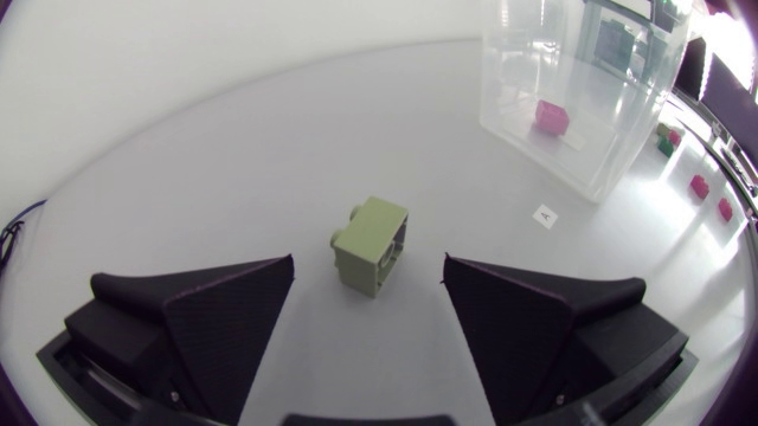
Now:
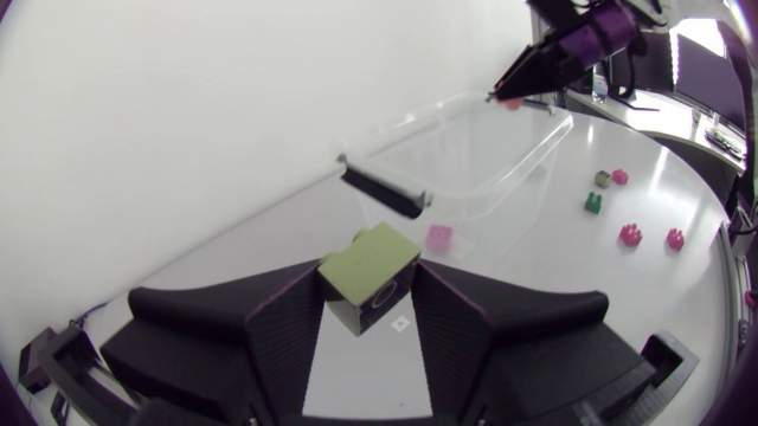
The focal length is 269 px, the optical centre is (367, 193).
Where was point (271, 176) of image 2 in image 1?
[301, 30]
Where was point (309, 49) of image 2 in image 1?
out of view
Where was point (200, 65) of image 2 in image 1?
out of view
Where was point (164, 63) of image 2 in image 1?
out of view
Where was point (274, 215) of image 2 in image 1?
[297, 76]
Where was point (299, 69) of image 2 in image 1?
out of view
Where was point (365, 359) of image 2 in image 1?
hidden
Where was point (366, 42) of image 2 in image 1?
out of view
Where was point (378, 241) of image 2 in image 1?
moved
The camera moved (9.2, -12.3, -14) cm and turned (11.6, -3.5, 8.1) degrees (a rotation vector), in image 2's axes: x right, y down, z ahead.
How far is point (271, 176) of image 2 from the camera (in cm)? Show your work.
Match in image 1: (301, 30)
Lens distortion: too large to triangulate
Depth ≈ 53.2 cm
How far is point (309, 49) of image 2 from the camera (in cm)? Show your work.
Match in image 1: out of view, so can't triangulate
Depth ≈ 48.8 cm
